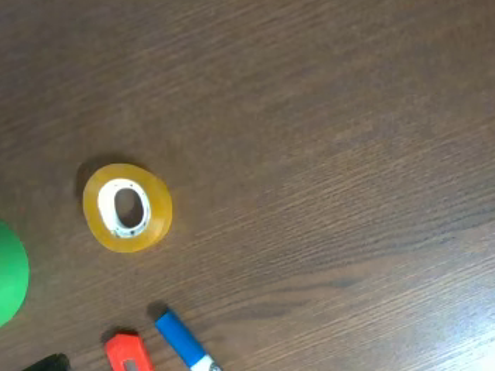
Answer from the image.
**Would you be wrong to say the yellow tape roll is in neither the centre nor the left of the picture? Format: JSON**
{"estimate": "yes"}

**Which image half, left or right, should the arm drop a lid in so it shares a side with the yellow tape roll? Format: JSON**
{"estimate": "left"}

